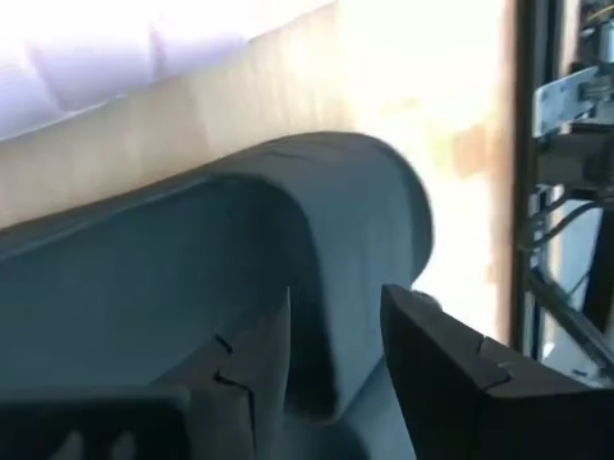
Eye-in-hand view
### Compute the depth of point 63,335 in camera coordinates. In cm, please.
11.4 centimetres

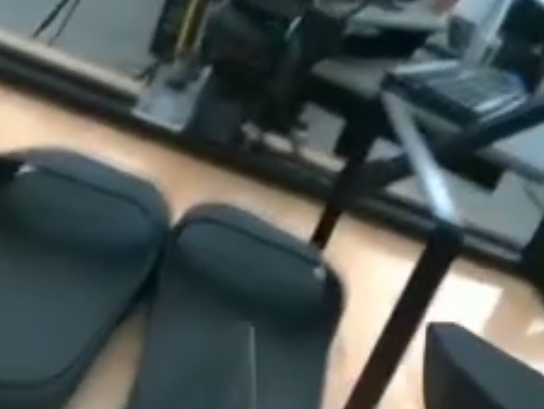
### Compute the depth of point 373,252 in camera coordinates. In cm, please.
76.3 centimetres

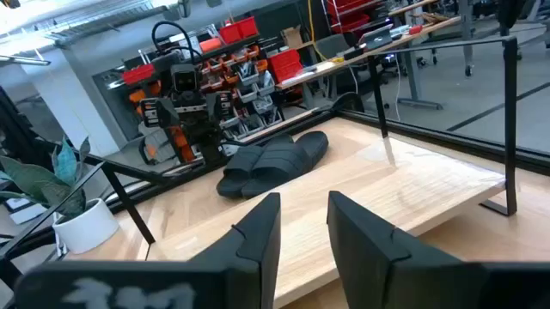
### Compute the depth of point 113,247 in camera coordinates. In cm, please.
55.5 centimetres

